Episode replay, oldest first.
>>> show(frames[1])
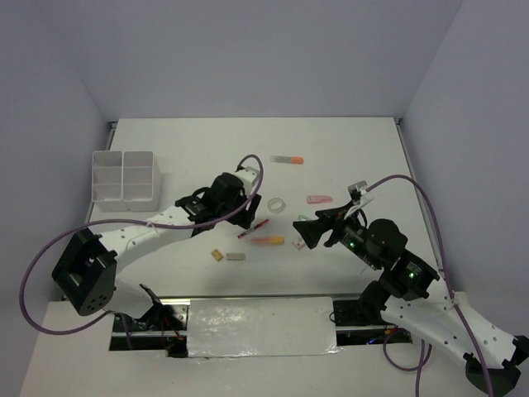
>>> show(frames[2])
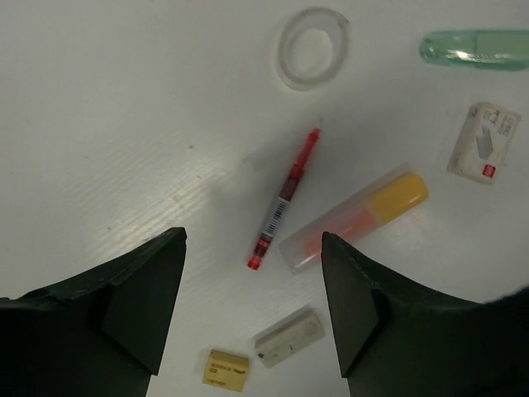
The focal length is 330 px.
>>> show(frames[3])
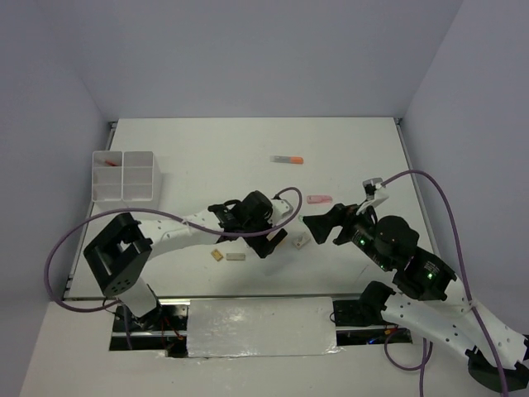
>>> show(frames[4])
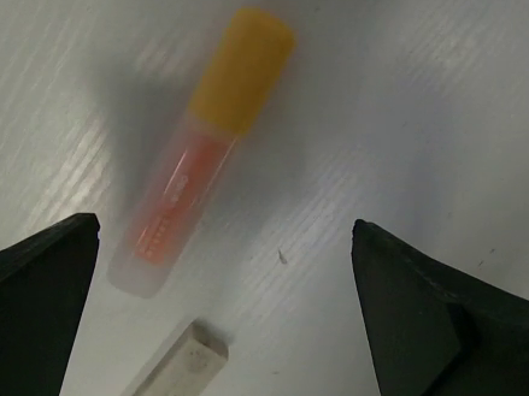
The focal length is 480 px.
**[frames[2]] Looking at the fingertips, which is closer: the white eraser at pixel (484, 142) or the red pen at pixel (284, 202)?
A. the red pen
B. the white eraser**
A

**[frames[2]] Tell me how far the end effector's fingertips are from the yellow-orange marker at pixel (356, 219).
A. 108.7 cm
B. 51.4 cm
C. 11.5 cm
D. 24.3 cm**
C

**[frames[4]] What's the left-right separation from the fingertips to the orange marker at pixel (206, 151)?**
0.7 cm to the left

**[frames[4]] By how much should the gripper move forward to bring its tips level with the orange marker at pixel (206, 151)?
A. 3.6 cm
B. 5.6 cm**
A

